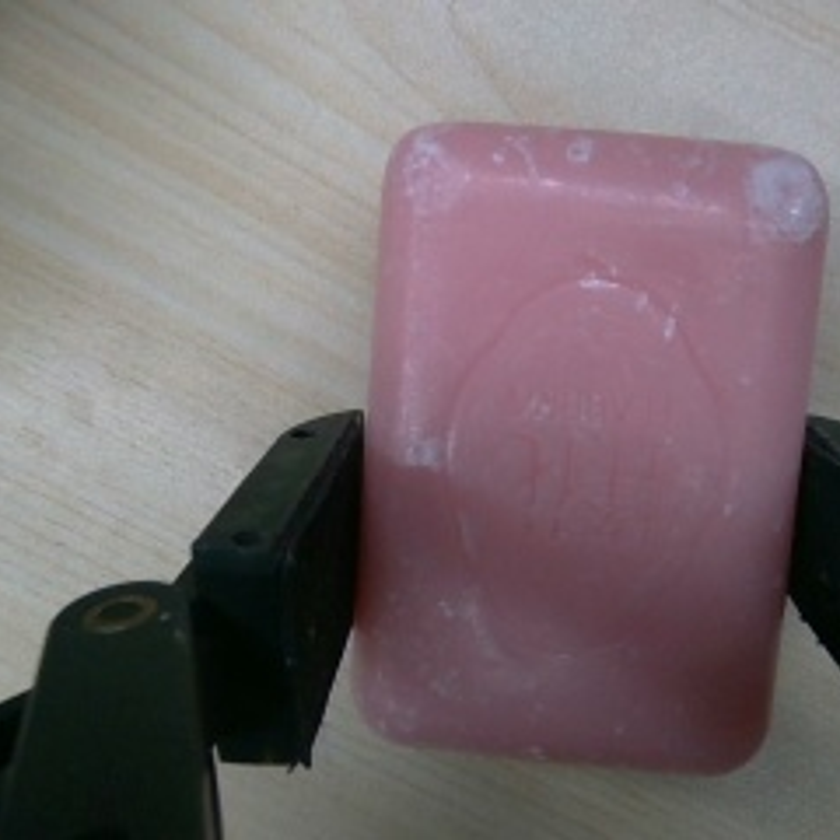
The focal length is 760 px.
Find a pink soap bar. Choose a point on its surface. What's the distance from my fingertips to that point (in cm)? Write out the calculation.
Where the fingertips would meet: at (566, 463), depth ≈ 11.2 cm
Pink soap bar: at (603, 257), depth ≈ 8.0 cm
Forward = object depth - fingertip depth = 8.0 - 11.2 = -3.2 cm
Right of the fingertips ≈ 0.1 cm
Down from the fingertips ≈ -2.4 cm
Straight-line distance = sqrt(forward^2 + right^2 + down^2) = sqrt((-3.2)^2 + 0.1^2 + (-2.4)^2) = 4.0 cm
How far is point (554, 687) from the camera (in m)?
0.09
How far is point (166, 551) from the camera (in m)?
0.12
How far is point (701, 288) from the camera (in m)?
0.08
